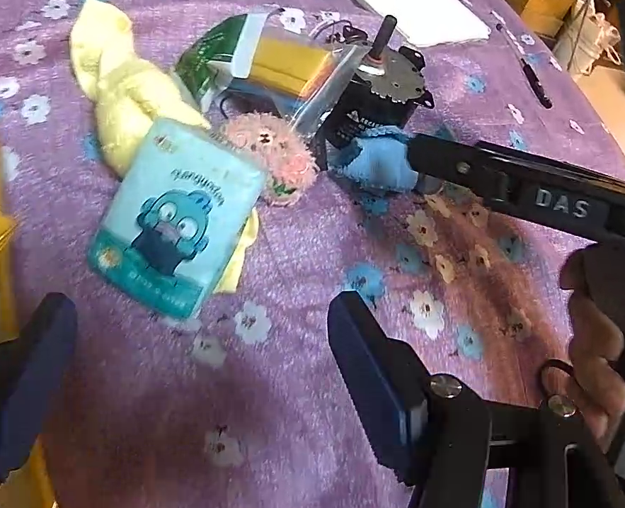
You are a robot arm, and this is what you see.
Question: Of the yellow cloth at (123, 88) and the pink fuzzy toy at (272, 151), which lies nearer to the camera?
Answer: Of the yellow cloth at (123, 88) and the pink fuzzy toy at (272, 151), the camera is closer to the yellow cloth.

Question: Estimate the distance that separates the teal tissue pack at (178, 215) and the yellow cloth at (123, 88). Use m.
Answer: Taking depth into account, the teal tissue pack at (178, 215) and the yellow cloth at (123, 88) are 0.075 m apart.

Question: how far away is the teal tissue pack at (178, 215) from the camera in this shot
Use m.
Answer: The teal tissue pack at (178, 215) has a depth from the camera of 0.169 m.

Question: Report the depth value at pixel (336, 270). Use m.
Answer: From where the picture was taken, pixel (336, 270) is about 0.227 m away.

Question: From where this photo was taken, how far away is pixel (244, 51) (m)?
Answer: The estimated depth of pixel (244, 51) from the camera is 0.206 m.

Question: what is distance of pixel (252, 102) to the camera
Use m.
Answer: Pixel (252, 102) has a depth from the camera of 0.228 m.

